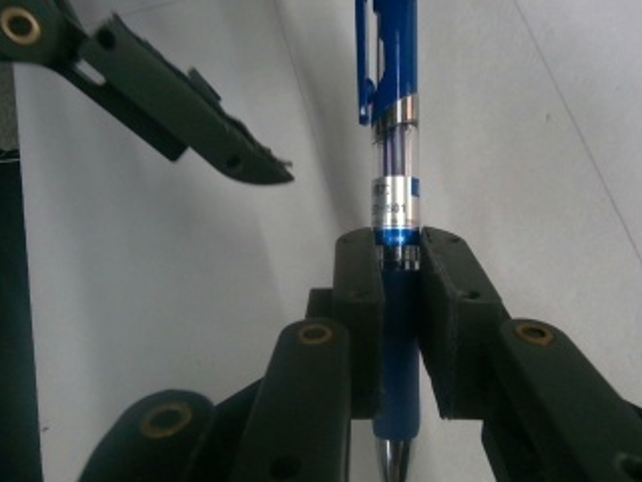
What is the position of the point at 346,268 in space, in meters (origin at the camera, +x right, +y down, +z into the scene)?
(0.005, 0.005, 0.081)

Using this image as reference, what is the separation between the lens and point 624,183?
5.64 inches

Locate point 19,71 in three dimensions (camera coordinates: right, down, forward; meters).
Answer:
(-0.118, -0.067, 0.181)

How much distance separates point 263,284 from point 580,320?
0.343 ft

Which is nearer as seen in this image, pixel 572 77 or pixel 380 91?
pixel 380 91

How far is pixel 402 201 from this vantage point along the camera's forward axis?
0.286ft

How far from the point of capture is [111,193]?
0.162m

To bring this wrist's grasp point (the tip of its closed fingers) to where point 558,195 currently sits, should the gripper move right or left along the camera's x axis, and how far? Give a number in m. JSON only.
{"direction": "right", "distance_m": 0.064}

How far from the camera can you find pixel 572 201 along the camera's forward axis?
5.67 inches

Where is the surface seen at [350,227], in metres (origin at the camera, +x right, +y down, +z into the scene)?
(0.010, -0.005, 0.150)

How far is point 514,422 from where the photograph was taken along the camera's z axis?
0.058 meters

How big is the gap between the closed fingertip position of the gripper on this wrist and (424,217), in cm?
4.3

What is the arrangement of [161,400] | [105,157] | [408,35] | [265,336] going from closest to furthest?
[161,400] → [408,35] → [265,336] → [105,157]

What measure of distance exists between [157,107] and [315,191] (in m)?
0.082

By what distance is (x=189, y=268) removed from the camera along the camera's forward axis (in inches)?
6.00

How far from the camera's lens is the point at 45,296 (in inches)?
6.10

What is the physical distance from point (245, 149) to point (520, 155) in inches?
4.32

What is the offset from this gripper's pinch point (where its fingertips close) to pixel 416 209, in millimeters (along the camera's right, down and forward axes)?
(1, -13, -23)

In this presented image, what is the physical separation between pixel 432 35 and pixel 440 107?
0.105 ft

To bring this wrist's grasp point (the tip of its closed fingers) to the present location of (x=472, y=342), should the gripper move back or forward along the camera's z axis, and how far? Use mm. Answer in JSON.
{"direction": "back", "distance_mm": 44}

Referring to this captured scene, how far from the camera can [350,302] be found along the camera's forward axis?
0.070 meters

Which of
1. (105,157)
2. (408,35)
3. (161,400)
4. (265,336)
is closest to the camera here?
(161,400)

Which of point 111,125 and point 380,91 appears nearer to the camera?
point 380,91

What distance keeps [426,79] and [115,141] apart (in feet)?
0.388

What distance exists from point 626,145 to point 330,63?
113mm

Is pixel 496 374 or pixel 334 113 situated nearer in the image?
pixel 496 374

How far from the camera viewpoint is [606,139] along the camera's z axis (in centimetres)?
14.8
